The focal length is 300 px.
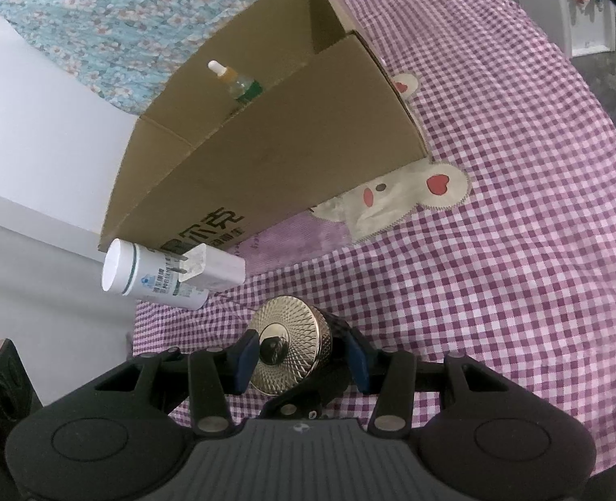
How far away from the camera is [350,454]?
0.046m

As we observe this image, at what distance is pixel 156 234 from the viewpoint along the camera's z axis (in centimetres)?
25.5

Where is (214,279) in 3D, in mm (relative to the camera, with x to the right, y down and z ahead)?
(-82, 25, 255)

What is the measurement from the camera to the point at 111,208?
0.947 feet

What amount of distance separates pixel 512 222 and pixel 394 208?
0.082 metres

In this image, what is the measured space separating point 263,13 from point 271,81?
0.324ft

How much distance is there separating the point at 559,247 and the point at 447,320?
0.081 metres

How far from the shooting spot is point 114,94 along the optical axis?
869mm

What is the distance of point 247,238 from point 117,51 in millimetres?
1016

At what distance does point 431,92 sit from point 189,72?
0.928ft

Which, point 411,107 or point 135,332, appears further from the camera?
point 135,332

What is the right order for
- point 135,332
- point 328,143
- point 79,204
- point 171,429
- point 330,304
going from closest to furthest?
point 171,429 < point 328,143 < point 330,304 < point 135,332 < point 79,204

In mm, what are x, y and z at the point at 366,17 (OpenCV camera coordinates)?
(75, -296, 294)

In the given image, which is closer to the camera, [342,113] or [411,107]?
[342,113]

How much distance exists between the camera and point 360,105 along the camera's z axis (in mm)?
154

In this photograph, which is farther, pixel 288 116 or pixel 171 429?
pixel 288 116

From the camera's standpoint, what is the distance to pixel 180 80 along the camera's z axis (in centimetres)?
31.9

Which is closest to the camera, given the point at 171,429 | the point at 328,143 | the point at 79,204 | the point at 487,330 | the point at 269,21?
the point at 171,429

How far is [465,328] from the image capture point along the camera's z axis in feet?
0.495

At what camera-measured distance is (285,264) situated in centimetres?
24.8

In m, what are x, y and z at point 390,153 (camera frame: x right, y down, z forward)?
(0.056, -0.067, 0.195)

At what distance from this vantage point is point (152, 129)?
0.366 meters

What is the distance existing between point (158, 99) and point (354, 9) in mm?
292
